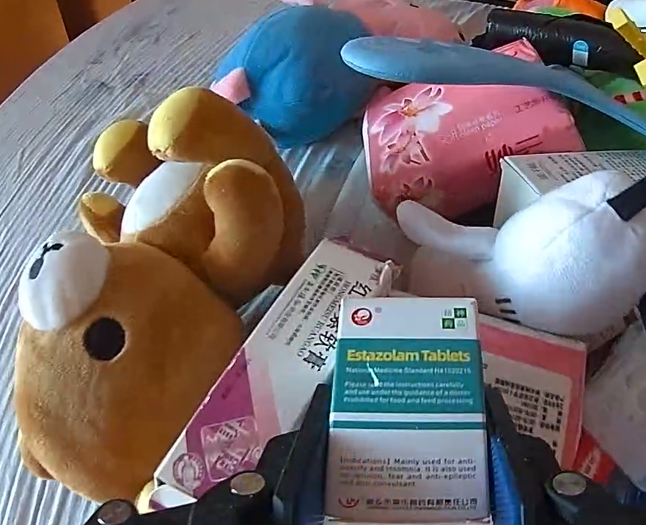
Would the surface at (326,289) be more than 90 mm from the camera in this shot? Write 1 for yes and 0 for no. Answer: 1
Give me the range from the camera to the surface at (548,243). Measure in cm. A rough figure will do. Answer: 13 cm.
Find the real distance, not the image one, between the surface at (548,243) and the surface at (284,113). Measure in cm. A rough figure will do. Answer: 18 cm.
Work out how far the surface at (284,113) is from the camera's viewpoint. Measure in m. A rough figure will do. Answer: 0.26 m.
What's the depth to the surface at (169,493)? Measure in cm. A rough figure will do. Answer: 11 cm.
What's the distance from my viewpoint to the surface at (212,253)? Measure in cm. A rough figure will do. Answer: 16 cm.
